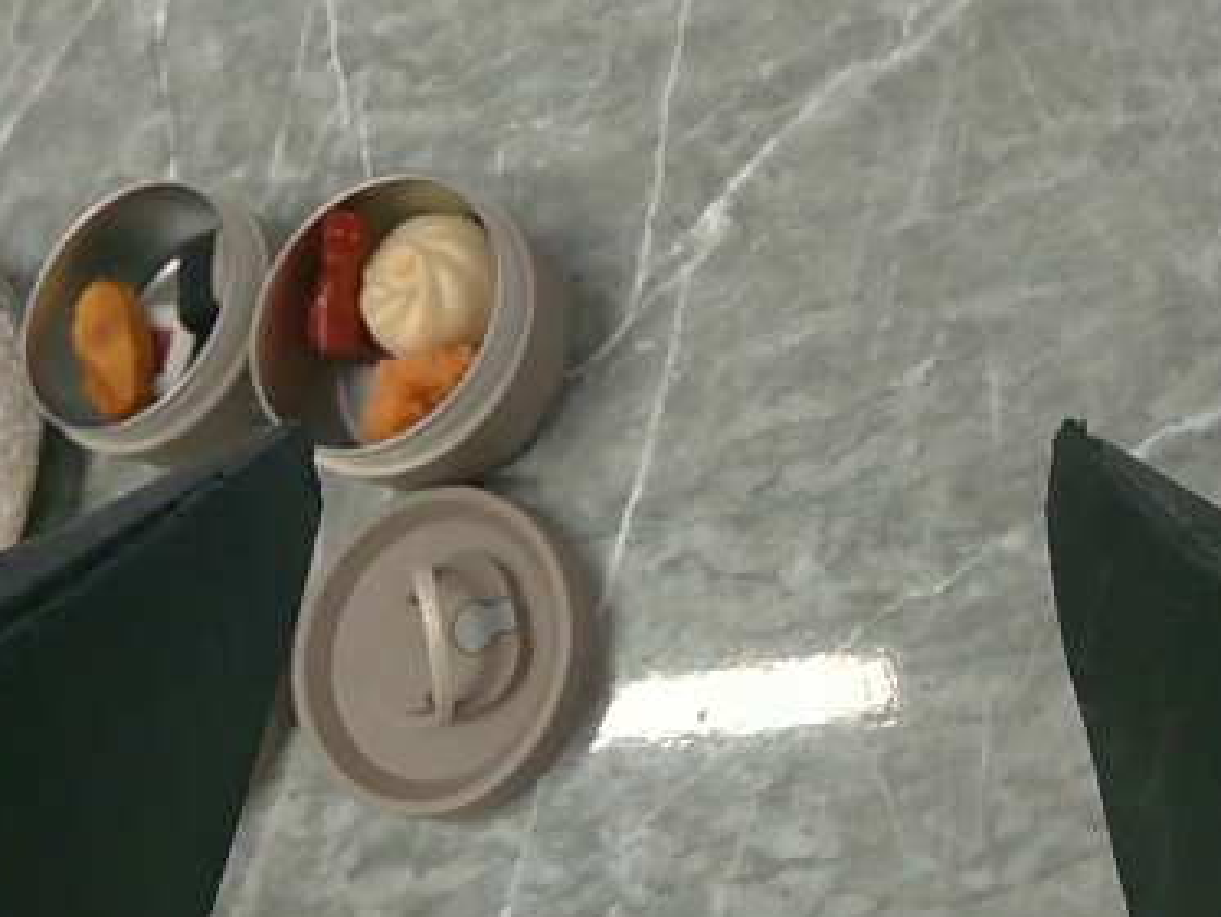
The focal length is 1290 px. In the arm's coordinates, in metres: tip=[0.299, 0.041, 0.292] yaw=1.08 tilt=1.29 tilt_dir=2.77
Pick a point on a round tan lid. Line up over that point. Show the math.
Round tan lid: at (450, 633)
Where the gripper would land: (1057, 697)
Gap right in the image ≈ -0.202 m
Gap up in the image ≈ 0.026 m
Image right, in the arm's axes = (cos(yaw), sin(yaw)) = (cos(1.08), sin(1.08)) = (0.471, 0.882)
Image up, in the arm's axes = (-sin(yaw), cos(yaw)) = (-0.882, 0.471)
Move = gap right × image right + gap up × image up = -0.202 × (0.471, 0.882) + 0.026 × (-0.882, 0.471) = (-0.118, -0.166) m
Target = tip + move = (0.299, 0.041) + (-0.118, -0.166) = (0.181, -0.125) m
Length of the move = √((-0.118)² + (-0.166)²) = 0.204 m
Already lined up (within 0.02 m)? 0.204 ≥ 0.02, so no
